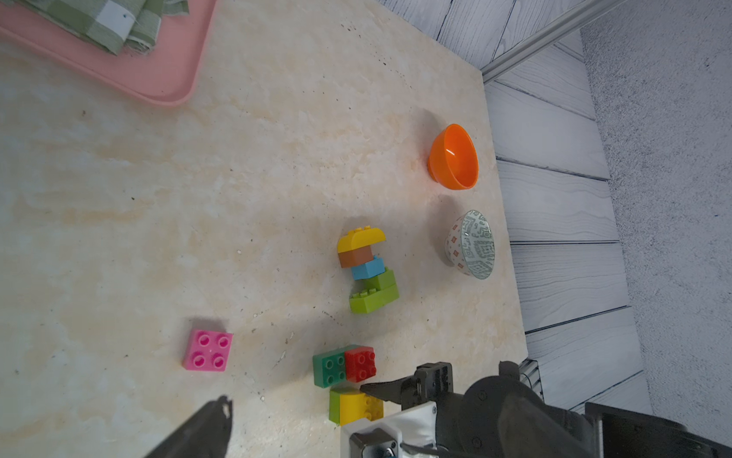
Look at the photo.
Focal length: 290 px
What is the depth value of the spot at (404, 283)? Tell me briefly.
From the lens, the spot at (404, 283) is about 45.1 cm away.
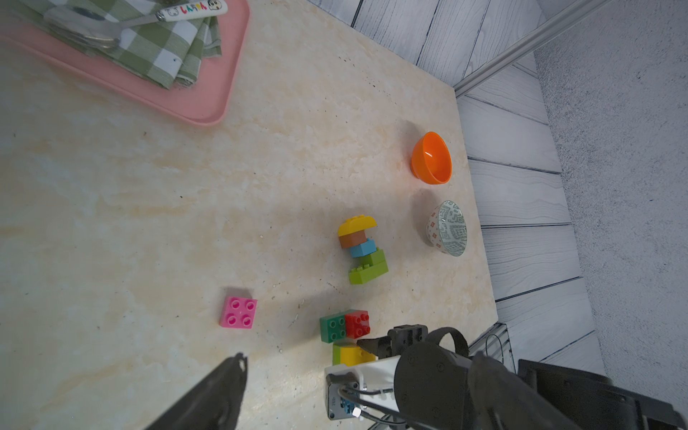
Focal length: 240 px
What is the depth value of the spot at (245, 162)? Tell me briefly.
From the lens, the spot at (245, 162) is about 31.9 cm away.
